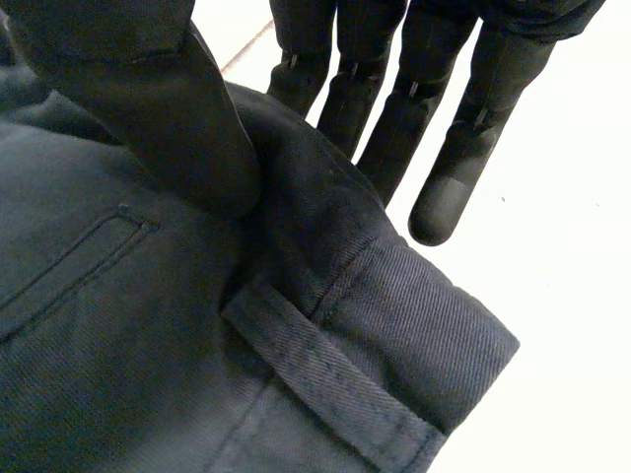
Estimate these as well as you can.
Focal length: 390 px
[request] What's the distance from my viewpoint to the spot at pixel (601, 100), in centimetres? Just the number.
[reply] 58.9
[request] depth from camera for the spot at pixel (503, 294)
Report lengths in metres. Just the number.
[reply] 0.595
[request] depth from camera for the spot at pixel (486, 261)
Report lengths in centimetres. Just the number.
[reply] 61.4
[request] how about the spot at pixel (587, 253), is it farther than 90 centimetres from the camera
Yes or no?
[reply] No.
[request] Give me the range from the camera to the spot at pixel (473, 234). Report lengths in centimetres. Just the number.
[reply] 63.0
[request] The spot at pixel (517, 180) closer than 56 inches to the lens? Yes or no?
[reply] Yes.
